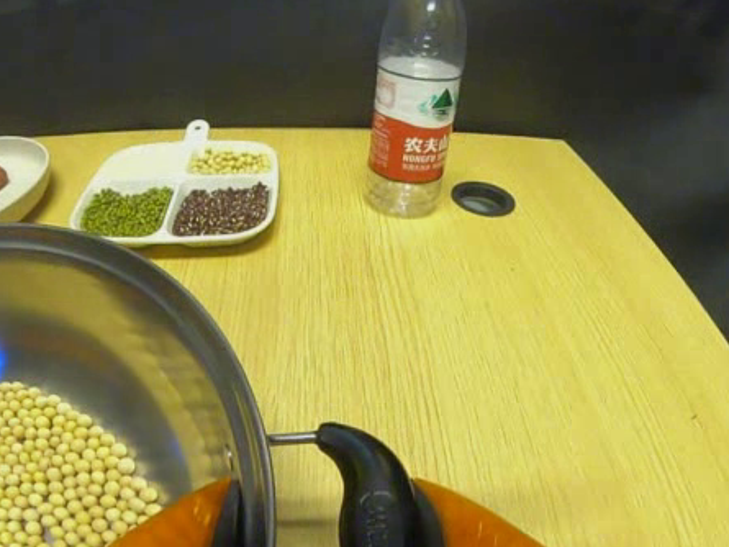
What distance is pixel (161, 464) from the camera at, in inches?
7 in, roughly.
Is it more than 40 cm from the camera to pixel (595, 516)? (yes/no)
No
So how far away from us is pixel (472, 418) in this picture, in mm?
I'd say 263 mm.
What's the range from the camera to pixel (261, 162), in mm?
About 443 mm.
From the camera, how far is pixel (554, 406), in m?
Pixel (554, 406) sits about 0.27 m away.
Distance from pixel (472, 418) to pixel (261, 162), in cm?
That's roughly 30 cm.
